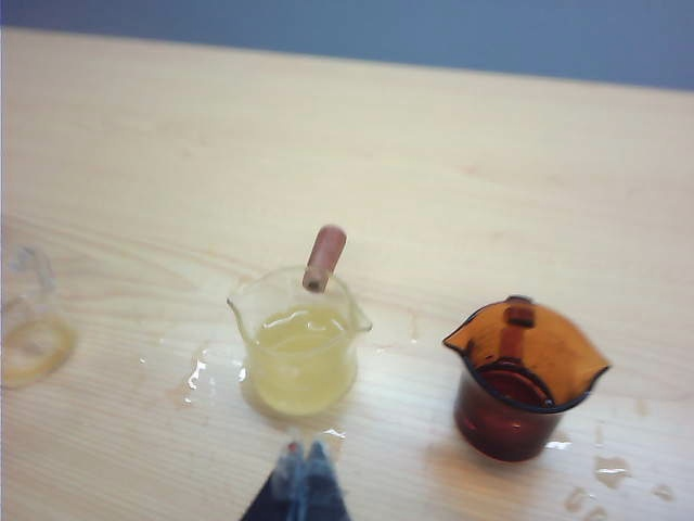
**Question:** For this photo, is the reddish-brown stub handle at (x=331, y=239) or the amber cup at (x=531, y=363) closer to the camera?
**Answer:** The amber cup.

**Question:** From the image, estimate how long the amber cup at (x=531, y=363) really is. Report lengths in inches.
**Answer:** About 3.0 in.

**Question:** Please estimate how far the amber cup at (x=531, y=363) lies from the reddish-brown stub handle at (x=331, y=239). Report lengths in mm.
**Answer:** About 133 mm.

